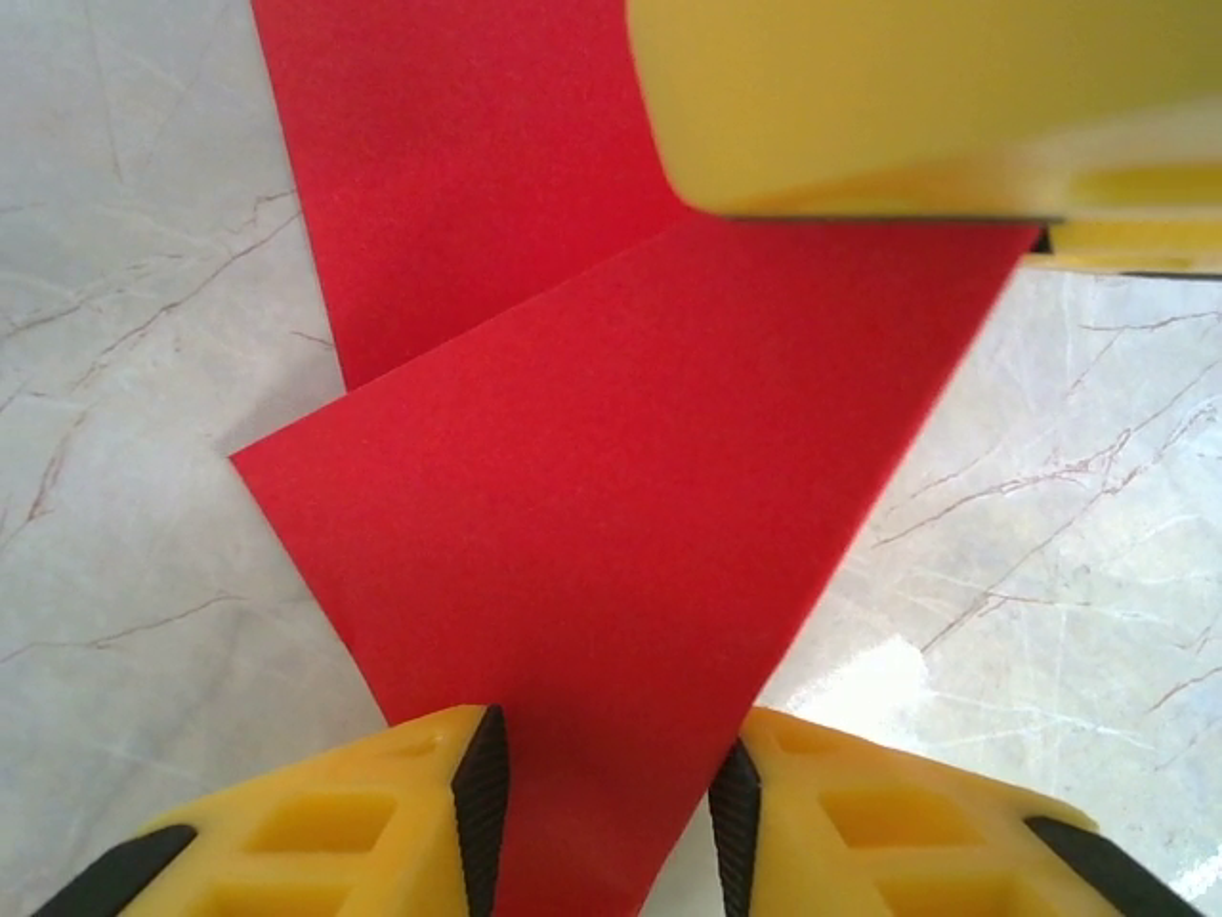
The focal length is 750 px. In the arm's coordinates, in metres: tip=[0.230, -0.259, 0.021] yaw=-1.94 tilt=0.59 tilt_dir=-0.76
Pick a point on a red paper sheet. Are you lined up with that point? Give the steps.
Red paper sheet: pixel (583, 516)
Spot straight below the gripper: (606, 744)
Error right in the image ≈ -0.006 m
Error up in the image ≈ 0.028 m
Image right, in the arm's axes = (cos(yaw), sin(yaw)) = (cos(-1.94), sin(-1.94)) = (-0.361, -0.933)
Image up, in the arm's axes = (-sin(yaw), cos(yaw)) = (0.933, -0.361)
Move = error right × image right + error up × image up = -0.006 × (-0.361, -0.933) + 0.028 × (0.933, -0.361) = (0.028, -0.005) m
Target = tip + move = (0.230, -0.259) + (0.028, -0.005) = (0.258, -0.264) m
Distance to move = √(0.028² + (-0.005)²) = 0.028 m
Lined up (within 0.02 m)? 0.028 ≥ 0.02, so no
